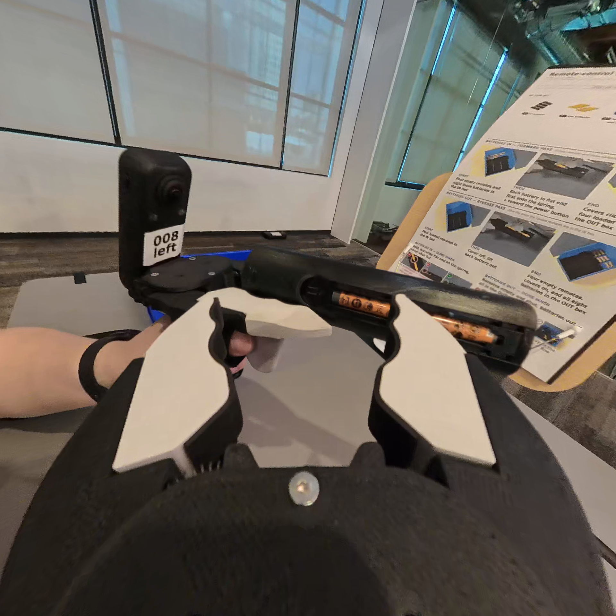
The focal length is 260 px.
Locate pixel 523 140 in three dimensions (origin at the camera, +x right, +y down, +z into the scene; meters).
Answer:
(0.330, -0.256, 0.395)

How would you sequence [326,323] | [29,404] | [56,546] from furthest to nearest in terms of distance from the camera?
[29,404] > [326,323] > [56,546]

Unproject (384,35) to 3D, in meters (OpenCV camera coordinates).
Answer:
(0.789, -2.810, 2.664)

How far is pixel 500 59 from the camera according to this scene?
399.7 cm

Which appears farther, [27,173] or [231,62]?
[231,62]

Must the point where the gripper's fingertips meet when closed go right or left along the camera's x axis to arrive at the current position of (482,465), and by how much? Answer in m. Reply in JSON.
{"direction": "right", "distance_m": 0.040}

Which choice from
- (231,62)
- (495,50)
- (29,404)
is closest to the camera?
(29,404)

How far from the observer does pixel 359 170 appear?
3.235 metres

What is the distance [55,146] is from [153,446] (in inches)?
114.44

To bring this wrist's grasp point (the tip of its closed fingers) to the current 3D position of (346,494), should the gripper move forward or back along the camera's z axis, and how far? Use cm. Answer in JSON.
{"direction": "back", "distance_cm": 9.6}

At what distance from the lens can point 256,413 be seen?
0.376 m

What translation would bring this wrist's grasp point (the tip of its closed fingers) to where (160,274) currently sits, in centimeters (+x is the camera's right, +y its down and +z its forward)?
(-11.3, -2.0, 5.5)

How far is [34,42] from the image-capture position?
1680 millimetres

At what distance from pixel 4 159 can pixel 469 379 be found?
118.27 inches

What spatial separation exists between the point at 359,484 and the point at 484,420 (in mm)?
40

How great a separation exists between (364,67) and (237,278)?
3.783 m

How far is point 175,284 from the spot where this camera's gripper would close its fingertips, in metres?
0.103

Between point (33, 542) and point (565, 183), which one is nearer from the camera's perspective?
point (33, 542)

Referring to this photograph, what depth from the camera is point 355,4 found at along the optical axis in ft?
8.422

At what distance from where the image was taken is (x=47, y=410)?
276 mm

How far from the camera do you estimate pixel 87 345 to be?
27.5 cm

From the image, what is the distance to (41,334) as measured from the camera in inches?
10.98

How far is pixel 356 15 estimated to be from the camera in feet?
8.606

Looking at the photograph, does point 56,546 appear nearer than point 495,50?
Yes

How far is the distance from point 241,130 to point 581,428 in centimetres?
350.2

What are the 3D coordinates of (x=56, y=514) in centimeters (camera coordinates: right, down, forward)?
(-4.9, 4.0, 5.0)

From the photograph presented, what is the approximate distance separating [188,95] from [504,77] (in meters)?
5.085
